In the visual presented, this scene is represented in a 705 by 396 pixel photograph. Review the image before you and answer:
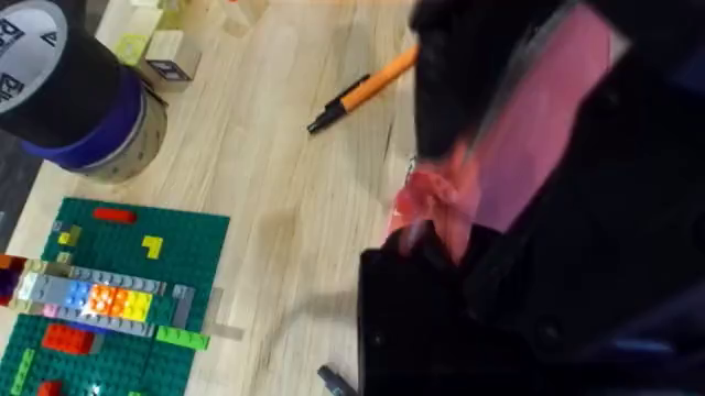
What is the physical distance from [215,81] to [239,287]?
181mm

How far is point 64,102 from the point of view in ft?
0.88

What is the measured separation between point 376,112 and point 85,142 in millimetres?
217

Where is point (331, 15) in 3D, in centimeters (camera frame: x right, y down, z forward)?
(-1.6, -15.9, 34.3)

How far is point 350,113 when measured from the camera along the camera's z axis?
1.013ft

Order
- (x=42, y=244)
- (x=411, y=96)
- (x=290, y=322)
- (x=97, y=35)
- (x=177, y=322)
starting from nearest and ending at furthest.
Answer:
1. (x=177, y=322)
2. (x=290, y=322)
3. (x=411, y=96)
4. (x=42, y=244)
5. (x=97, y=35)

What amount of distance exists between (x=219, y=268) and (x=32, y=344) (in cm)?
15.6

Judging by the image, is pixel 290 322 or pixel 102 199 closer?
pixel 290 322

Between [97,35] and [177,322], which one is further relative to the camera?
[97,35]

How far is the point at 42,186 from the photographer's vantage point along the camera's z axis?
35.5 cm

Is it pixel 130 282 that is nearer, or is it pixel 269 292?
pixel 130 282

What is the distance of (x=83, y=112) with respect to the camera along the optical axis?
0.28 m

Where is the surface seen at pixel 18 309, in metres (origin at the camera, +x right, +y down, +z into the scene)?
(-0.199, 0.065, 0.240)

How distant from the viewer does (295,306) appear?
0.895ft

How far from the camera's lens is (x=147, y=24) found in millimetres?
348

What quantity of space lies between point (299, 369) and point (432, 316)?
18.3 centimetres

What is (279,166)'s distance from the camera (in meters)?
0.31

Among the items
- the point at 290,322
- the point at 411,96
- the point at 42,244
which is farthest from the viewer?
the point at 42,244

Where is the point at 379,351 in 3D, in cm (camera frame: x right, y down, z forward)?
(0.7, 3.6, 9.6)

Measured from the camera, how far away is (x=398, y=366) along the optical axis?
0.09 meters

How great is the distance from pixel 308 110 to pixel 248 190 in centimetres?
7.9

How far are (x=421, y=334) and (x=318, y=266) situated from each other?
18.3 cm

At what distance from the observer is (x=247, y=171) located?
0.31 metres
